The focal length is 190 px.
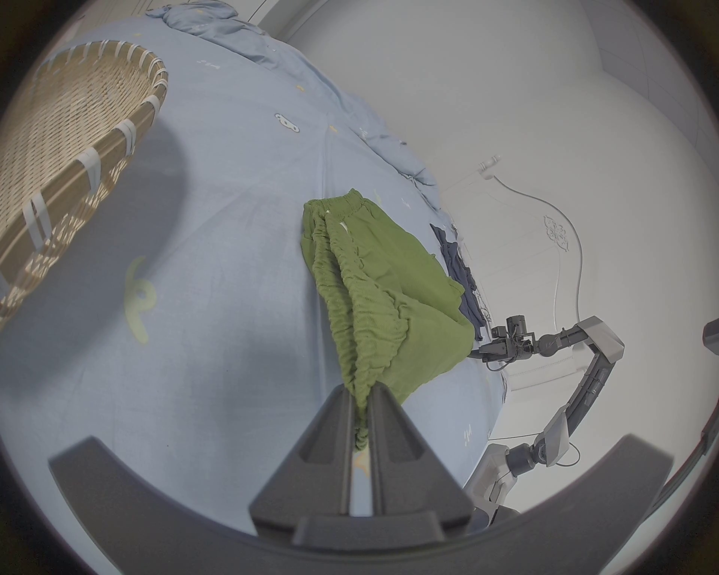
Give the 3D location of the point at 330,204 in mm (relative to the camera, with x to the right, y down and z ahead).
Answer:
(-38, -102, 228)

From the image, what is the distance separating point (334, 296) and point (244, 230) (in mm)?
100

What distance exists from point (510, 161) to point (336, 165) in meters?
1.384

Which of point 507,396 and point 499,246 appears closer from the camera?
point 507,396

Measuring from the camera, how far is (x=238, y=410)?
0.097m

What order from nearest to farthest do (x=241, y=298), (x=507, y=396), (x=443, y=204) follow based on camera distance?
1. (x=241, y=298)
2. (x=507, y=396)
3. (x=443, y=204)

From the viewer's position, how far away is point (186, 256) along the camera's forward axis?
10.5cm

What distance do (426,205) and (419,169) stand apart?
6.81 inches

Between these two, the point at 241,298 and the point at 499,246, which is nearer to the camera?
the point at 241,298

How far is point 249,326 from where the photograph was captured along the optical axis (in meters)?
0.126

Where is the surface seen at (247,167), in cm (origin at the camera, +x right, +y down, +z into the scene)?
(-12.2, -13.0, 17.0)

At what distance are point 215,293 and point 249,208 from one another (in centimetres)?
8.9

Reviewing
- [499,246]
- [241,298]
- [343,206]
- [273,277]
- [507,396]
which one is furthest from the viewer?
[499,246]

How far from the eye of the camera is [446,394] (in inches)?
11.68

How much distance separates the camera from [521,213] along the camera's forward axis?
0.869 m

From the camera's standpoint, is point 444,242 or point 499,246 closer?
point 444,242

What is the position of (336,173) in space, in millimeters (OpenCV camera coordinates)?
(-44, -202, 312)

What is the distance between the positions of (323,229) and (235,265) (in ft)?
0.284

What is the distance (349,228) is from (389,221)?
0.116 m

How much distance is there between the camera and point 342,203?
0.815 ft

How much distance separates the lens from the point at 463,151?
49.71 inches

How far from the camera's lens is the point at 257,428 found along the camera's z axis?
3.92 inches

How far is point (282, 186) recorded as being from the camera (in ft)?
0.658
